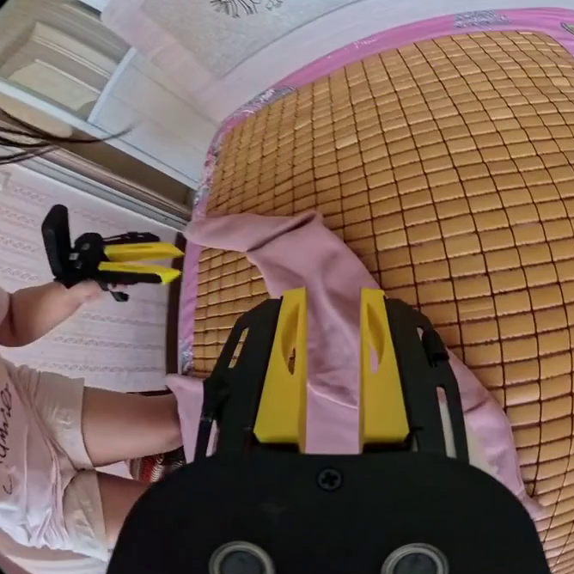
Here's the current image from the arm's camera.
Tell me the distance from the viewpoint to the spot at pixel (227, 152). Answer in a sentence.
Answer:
Its depth is about 54.0cm.
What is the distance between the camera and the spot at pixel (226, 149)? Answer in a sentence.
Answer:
That's 54.8cm.
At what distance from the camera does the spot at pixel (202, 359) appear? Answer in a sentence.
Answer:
It's about 41.5cm away.
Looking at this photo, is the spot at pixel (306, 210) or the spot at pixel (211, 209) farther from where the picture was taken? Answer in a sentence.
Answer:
The spot at pixel (211, 209) is deeper.
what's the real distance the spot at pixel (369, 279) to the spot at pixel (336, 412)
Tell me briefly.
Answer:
Approximately 15.4cm.
